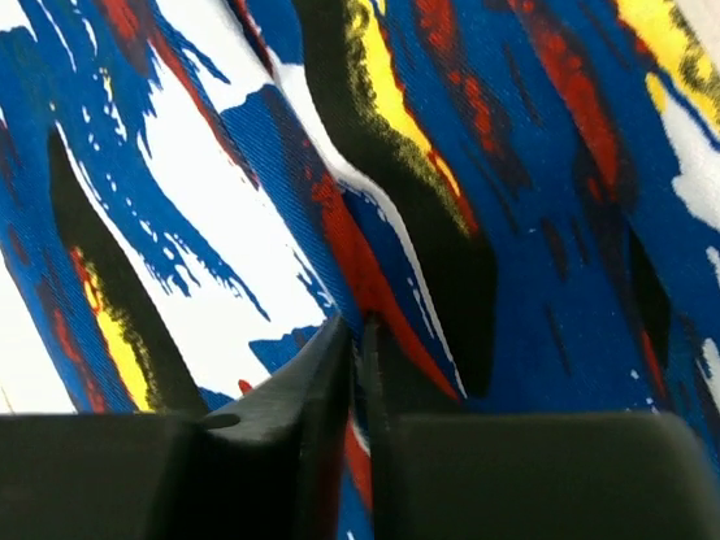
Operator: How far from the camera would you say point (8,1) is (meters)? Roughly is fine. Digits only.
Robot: 0.19
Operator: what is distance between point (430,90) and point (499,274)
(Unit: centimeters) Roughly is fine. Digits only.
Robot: 5
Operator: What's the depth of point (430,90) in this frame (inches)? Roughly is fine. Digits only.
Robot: 5
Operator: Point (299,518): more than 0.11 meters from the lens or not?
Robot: No.
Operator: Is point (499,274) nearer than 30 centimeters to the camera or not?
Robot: Yes.
